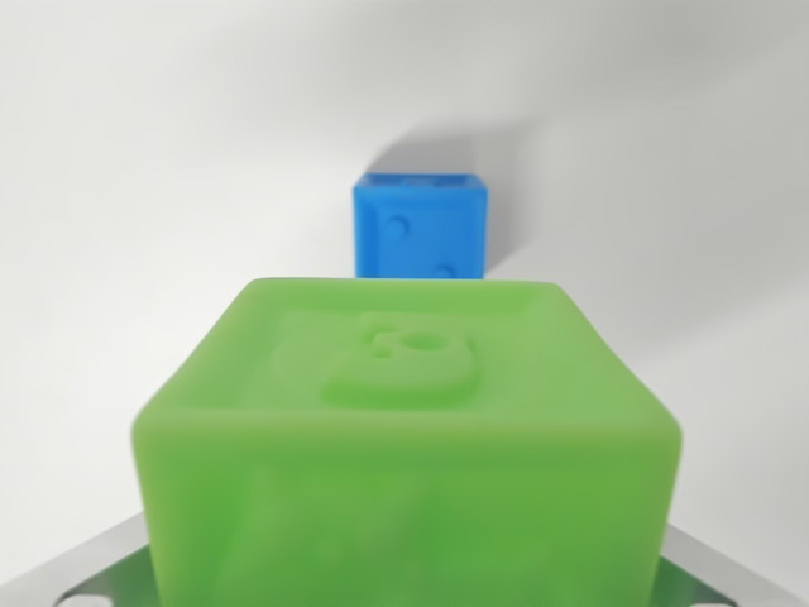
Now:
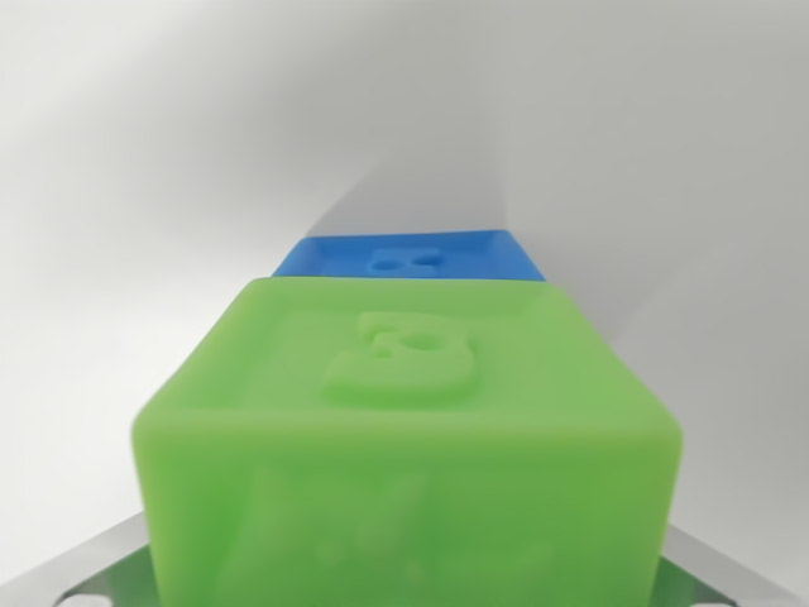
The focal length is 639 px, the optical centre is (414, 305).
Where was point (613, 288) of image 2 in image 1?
[532, 210]
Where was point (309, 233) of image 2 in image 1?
[367, 171]
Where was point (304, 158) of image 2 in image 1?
[367, 129]
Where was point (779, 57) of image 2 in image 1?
[620, 87]
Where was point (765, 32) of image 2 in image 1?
[612, 74]
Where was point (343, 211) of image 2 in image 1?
[386, 160]
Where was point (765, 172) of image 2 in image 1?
[613, 149]
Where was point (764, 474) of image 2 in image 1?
[616, 324]
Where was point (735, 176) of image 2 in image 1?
[597, 150]
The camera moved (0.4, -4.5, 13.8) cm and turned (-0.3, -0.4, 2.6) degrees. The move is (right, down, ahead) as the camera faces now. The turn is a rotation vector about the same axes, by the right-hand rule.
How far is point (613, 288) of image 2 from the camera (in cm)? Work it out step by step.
Match in image 1: (532, 210)
Lens distortion: small
Without the rotation = (532, 210) rotated by (0.3, 0.4, -2.6) degrees = (532, 201)
Parallax in y = 201 - 288 = -87 px
Pixels from centre = 201 - 305 = -104 px
Depth = (focal length * move down - pixels from centre * move ahead) / parallax = (639 * (-4.5) - (-104) * 13.8) / (-87) = (-2875.5 - (-1435.2)) / (-87) = -1440.3 / (-87) = 16.6 cm
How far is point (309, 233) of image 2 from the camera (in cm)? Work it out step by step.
Match in image 1: (367, 171)
Lens distortion: small
Without the rotation = (367, 171) rotated by (0.3, 0.4, -2.6) degrees = (365, 170)
Parallax in y = 170 - 233 = -63 px
Pixels from centre = 170 - 305 = -135 px
Depth = (focal length * move down - pixels from centre * move ahead) / parallax = (639 * (-4.5) - (-135) * 13.8) / (-63) = (-2875.5 - (-1863)) / (-63) = -1012.5 / (-63) = 16.1 cm
